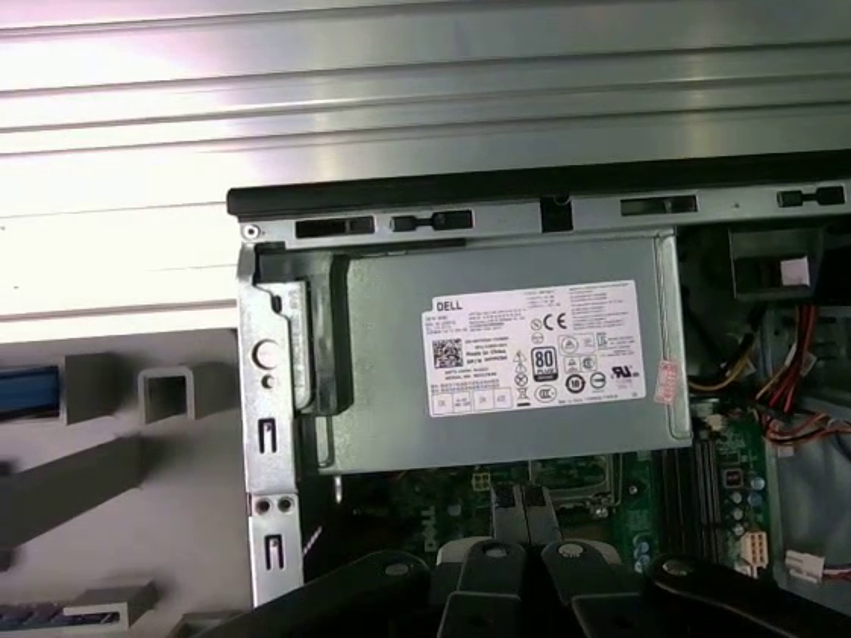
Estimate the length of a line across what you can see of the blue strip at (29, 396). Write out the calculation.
Real span ≈ 2.6 cm
Opposite edges: (27, 369), (32, 417)
Apparent span = √((32 − 27)² + (417 − 369)²) = 48 px
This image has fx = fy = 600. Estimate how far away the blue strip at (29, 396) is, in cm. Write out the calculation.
Depth = focal length × real span / apparent span = 600 × 2.6 / 48 = 32.5 cm
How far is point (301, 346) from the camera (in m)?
0.20
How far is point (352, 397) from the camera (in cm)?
21.2
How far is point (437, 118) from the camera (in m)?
0.38
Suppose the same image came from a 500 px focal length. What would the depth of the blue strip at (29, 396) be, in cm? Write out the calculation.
Depth = focal length × real span / apparent span = 500 × 2.6 / 48 = 27.1 cm
